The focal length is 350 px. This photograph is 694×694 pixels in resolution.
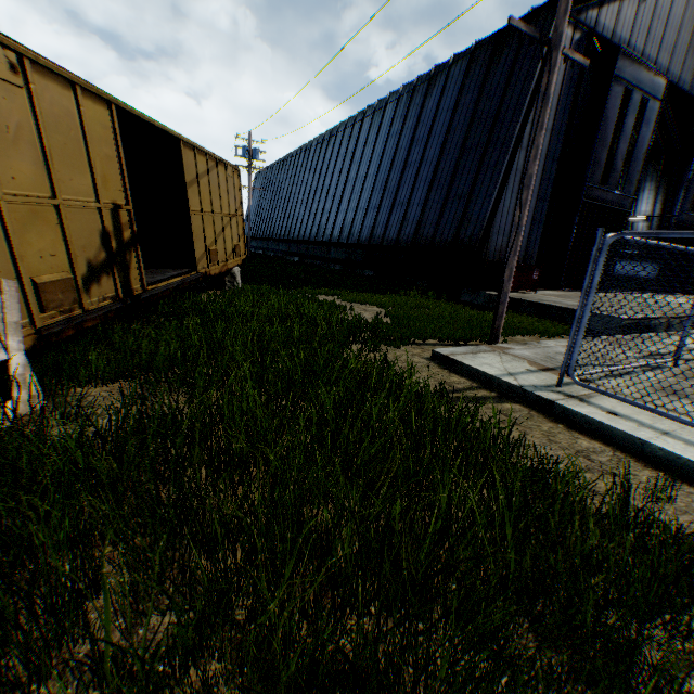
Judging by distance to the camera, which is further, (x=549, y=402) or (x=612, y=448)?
(x=549, y=402)

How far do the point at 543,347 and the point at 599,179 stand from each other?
14.8 meters

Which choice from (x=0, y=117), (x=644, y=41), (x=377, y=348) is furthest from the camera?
(x=644, y=41)

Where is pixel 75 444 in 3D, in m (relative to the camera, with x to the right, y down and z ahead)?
(-1.79, 0.64, 2.29)

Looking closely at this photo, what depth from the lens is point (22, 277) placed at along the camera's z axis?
406cm

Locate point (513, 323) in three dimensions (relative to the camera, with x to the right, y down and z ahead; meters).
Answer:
(4.92, -0.69, 10.26)

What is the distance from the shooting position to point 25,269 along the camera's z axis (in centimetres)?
409

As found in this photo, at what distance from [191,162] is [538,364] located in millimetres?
9266

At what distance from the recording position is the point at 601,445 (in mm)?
3887

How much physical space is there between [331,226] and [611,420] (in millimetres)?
25157

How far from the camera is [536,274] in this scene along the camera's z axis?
1446 centimetres

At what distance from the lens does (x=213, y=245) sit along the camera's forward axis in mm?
10336

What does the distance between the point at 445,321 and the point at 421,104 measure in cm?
1609

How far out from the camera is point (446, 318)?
32.0ft

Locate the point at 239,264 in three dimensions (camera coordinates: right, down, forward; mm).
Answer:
(-4042, -3108, 13000)

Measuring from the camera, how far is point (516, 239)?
23.7 ft

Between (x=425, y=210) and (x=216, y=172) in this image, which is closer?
(x=216, y=172)

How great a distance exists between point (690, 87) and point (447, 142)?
13997mm

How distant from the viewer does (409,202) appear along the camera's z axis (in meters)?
18.8

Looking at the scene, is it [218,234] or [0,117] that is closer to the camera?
[0,117]

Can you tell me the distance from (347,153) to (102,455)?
28.6 metres

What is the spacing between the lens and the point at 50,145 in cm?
443

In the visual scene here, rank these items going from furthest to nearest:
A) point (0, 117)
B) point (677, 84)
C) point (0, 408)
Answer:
point (677, 84) > point (0, 117) > point (0, 408)
